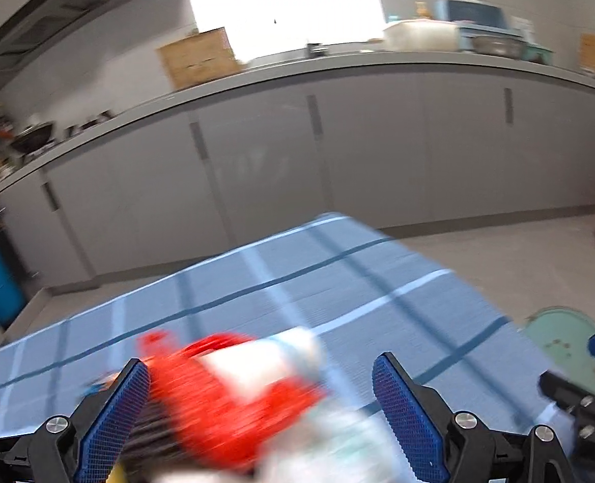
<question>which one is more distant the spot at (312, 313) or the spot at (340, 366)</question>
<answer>spot at (312, 313)</answer>
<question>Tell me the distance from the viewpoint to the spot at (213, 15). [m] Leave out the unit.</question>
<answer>1.298</answer>
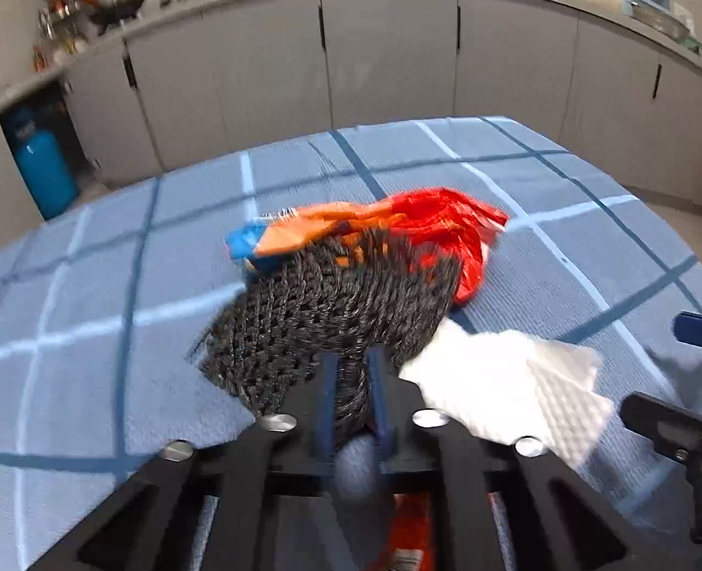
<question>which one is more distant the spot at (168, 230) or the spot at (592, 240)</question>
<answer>spot at (168, 230)</answer>
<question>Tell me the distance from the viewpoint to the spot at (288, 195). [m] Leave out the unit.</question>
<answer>0.276</answer>
